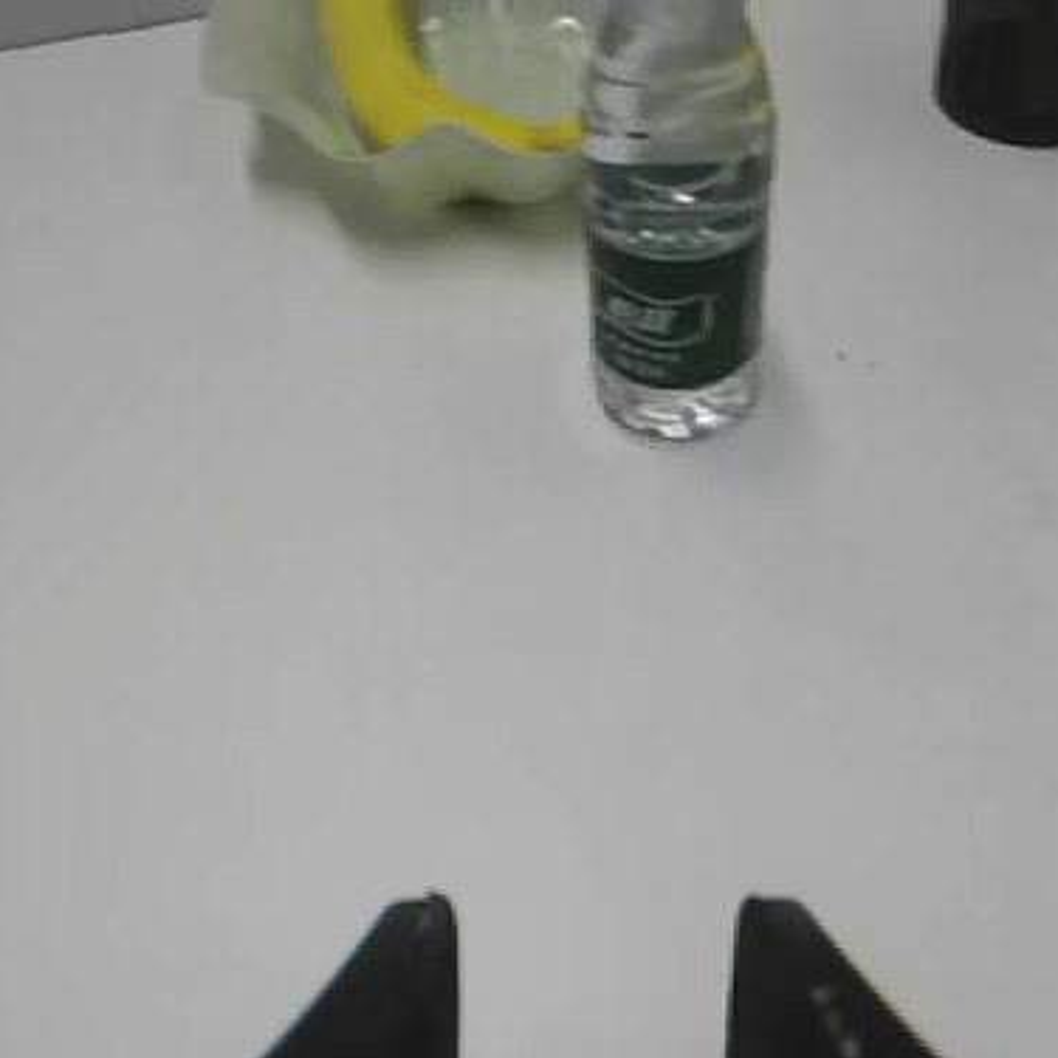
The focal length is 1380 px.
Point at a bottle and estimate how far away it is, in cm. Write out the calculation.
Location: (675, 238)
Opposite edges: (582, 221), (768, 221)
Span in the image = 768 - 582 = 186 px
Physical span ≈ 5.5 cm
Depth = focal length × physical span / span in the image = 1380 × 5.5 / 186 = 40.8 cm
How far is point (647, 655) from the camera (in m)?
0.42
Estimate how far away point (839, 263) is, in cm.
52.3
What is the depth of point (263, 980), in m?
0.36
